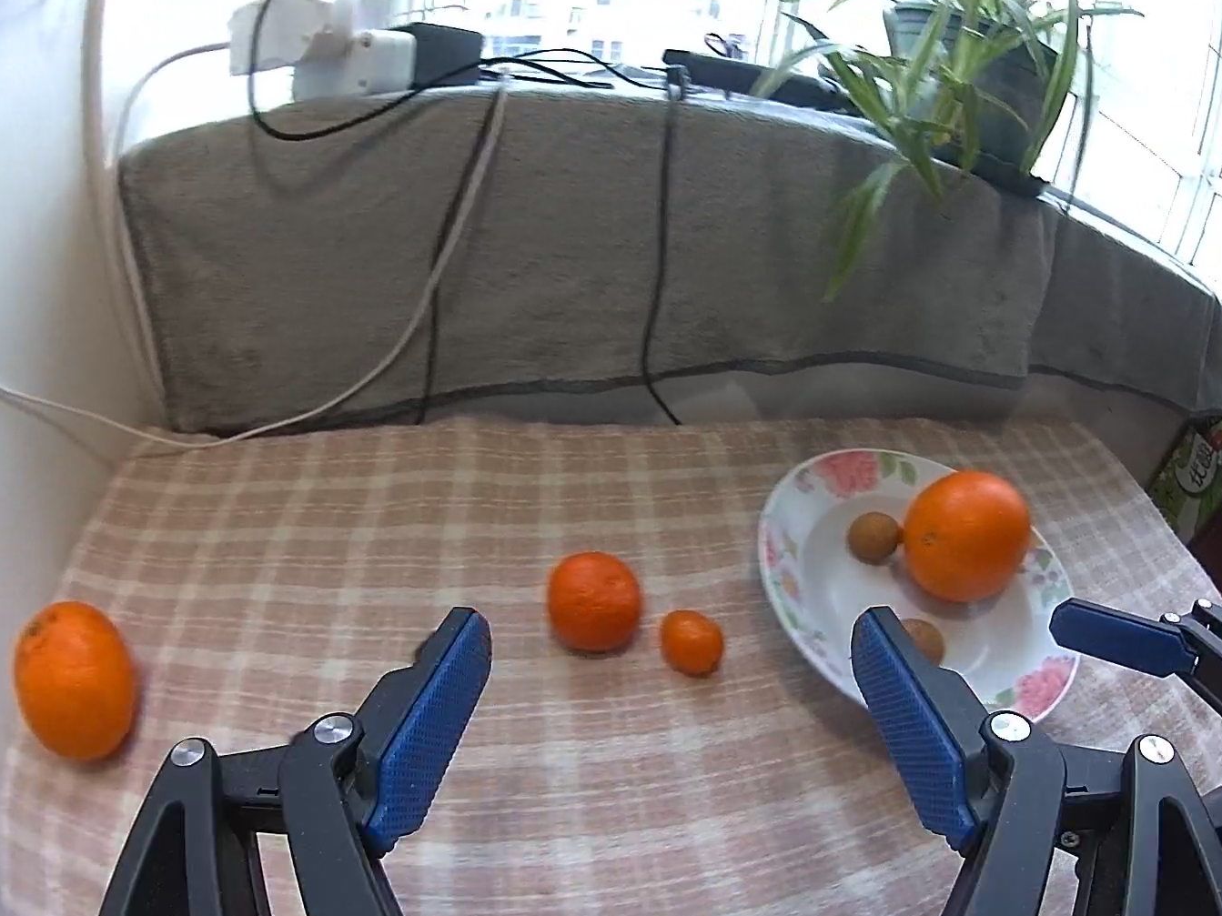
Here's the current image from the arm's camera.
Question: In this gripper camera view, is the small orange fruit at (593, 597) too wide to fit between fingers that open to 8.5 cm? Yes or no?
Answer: No.

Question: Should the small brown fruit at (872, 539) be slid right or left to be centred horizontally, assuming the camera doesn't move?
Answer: Left.

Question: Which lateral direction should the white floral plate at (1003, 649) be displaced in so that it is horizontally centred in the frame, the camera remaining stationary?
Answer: Left.

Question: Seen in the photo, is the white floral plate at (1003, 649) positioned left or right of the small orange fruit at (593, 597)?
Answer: Right.

